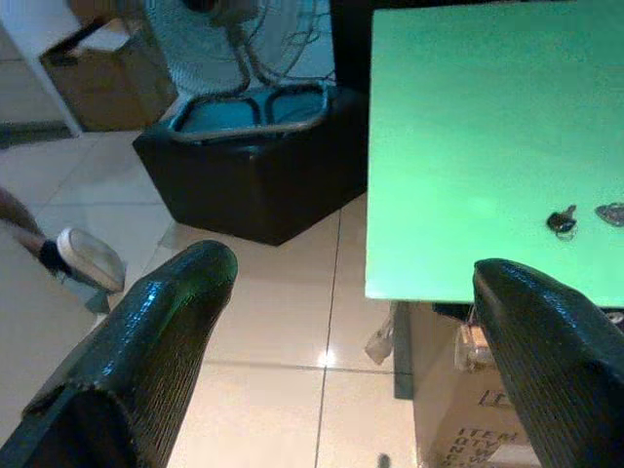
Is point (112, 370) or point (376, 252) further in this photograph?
point (376, 252)

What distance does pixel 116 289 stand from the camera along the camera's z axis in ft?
3.255

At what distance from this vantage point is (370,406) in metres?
0.776

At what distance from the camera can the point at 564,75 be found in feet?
1.604

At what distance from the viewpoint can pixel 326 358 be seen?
841 millimetres

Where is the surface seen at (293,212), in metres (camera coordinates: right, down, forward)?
(-0.059, -0.059, 1.002)

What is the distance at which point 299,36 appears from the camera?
0.801 m

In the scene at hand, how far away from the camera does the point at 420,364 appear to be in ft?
2.182

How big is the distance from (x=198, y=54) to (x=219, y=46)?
0.162ft

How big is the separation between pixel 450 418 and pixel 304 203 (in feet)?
2.138

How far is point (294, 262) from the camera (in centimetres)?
99.6

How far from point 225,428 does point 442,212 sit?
64.6 cm

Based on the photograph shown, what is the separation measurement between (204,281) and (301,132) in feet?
2.702

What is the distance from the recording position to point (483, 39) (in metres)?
0.568

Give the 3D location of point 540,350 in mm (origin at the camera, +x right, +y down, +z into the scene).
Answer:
(41, 21, 73)

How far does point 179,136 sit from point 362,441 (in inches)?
29.23

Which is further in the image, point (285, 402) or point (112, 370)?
point (285, 402)

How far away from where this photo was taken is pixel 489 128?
1.415 ft

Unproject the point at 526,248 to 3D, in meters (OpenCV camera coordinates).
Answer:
(0.173, 0.010, 0.326)

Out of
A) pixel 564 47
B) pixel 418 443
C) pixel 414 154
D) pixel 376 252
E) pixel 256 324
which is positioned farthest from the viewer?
pixel 256 324

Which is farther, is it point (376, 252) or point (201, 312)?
point (376, 252)

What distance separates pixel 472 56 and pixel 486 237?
326mm

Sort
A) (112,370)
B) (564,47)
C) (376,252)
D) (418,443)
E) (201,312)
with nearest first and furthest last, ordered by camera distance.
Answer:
(112,370) → (201,312) → (376,252) → (564,47) → (418,443)
